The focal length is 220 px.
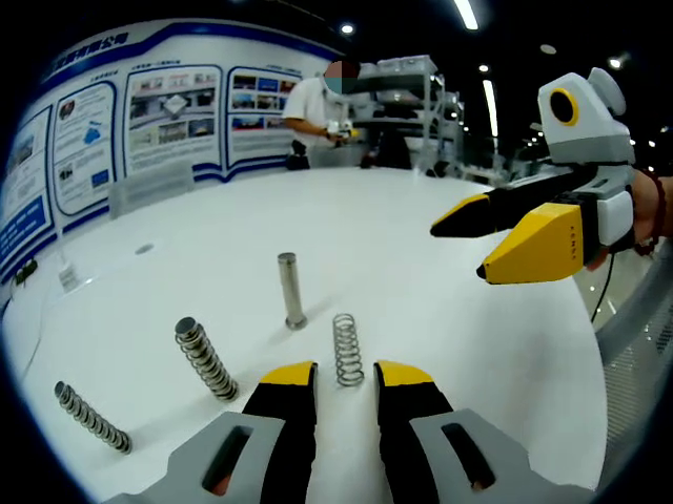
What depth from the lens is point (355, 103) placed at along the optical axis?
2222 mm

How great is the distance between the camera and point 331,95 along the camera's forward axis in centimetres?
114.7

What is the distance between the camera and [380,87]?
2.14 metres

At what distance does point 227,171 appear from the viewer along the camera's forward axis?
1881 millimetres

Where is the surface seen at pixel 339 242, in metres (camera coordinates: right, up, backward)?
(-0.003, 0.021, -0.301)

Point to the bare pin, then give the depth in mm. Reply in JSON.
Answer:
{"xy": [291, 290], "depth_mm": 144}

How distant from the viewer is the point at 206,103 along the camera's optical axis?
1388mm

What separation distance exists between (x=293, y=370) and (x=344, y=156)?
156.6 centimetres

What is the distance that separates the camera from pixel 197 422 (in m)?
0.08

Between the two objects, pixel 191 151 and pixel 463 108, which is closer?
pixel 191 151

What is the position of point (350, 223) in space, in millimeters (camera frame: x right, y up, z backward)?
(15, 58, -372)

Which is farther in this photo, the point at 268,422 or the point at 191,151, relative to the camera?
the point at 191,151

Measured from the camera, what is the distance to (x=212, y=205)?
51.2 centimetres

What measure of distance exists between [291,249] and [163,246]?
0.23m

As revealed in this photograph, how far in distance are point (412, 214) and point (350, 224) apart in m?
0.15

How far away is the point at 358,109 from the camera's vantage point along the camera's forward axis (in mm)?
2215

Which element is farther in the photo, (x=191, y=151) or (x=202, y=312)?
(x=191, y=151)

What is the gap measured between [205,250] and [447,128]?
3.50 metres
